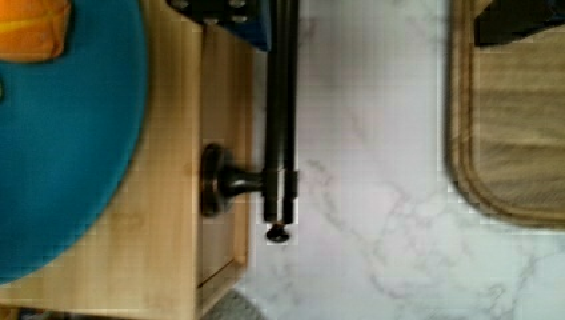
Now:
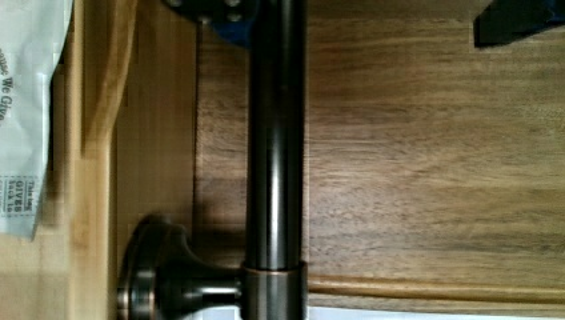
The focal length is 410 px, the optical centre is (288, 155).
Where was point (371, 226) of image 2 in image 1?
out of view
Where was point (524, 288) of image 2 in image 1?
out of view
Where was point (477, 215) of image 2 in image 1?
out of view
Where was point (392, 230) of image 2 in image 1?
out of view
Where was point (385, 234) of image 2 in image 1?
out of view
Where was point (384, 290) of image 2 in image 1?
out of view
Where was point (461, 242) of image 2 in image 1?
out of view
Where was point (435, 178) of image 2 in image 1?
out of view
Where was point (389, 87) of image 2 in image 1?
out of view
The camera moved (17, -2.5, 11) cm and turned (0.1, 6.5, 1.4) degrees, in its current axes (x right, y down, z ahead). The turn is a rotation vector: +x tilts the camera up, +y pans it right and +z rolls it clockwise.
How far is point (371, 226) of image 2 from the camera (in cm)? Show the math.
In image 1: out of view, so can't triangulate
Depth by eye ≈ 21.8 cm
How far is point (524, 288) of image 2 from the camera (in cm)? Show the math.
In image 1: out of view, so can't triangulate
Depth by eye ≈ 21.5 cm
